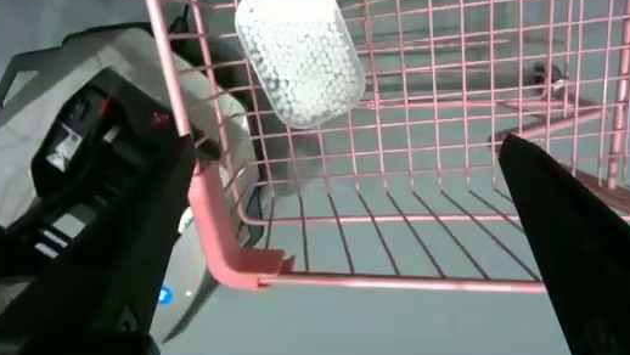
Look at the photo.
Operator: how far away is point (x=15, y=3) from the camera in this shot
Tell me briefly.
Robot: Close to 91.6 cm.
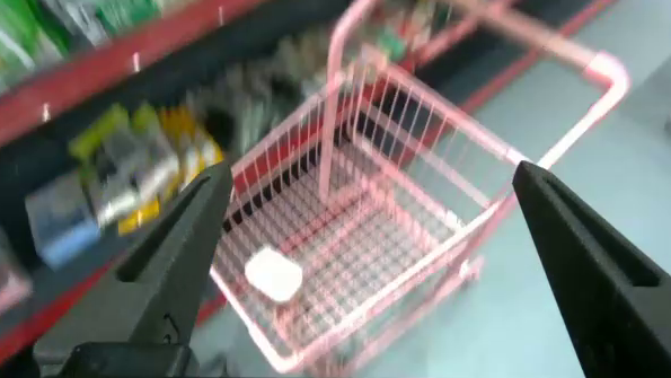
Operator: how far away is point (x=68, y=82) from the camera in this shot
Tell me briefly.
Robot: Close to 51.6 cm.
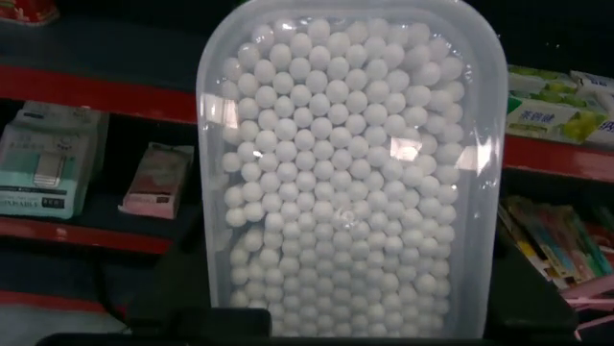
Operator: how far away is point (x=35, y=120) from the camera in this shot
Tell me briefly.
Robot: Close to 73.3 cm.
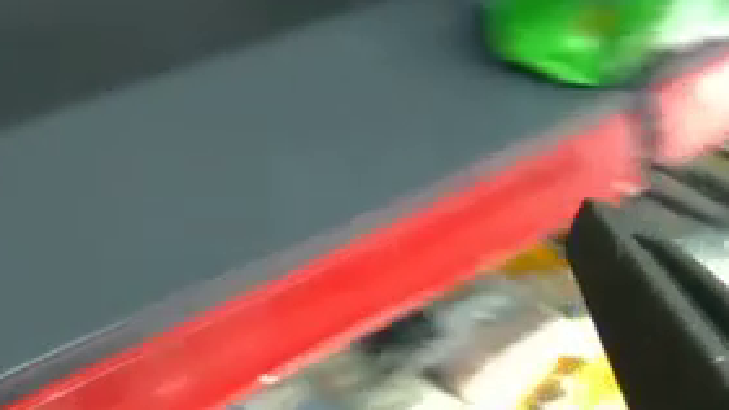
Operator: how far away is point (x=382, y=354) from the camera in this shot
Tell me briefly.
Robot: Close to 76.2 cm.
